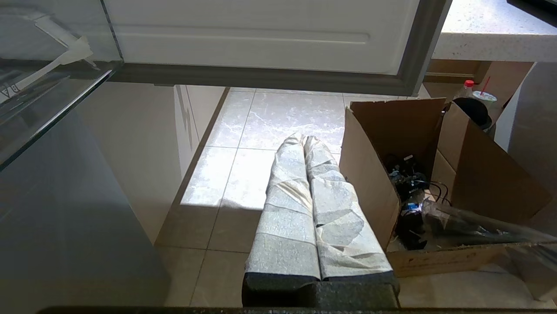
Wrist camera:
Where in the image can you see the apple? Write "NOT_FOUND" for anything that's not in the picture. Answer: NOT_FOUND
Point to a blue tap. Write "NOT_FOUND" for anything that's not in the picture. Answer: NOT_FOUND
